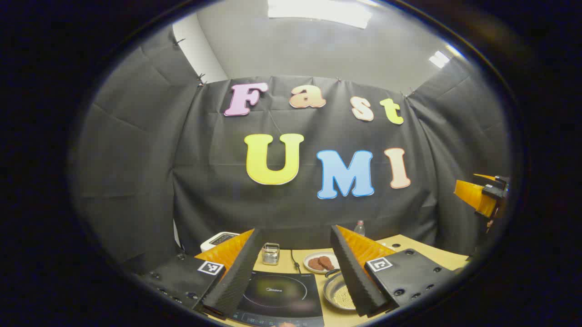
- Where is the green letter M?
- The M is blue, beside the I.
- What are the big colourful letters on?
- A black cloth backdrop
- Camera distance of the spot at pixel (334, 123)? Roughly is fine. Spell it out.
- ninety centimetres
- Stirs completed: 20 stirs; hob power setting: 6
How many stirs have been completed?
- 20 stirs
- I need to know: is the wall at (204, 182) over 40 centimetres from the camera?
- yes
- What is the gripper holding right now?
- The gripper is not holding anything; its fingers are open.
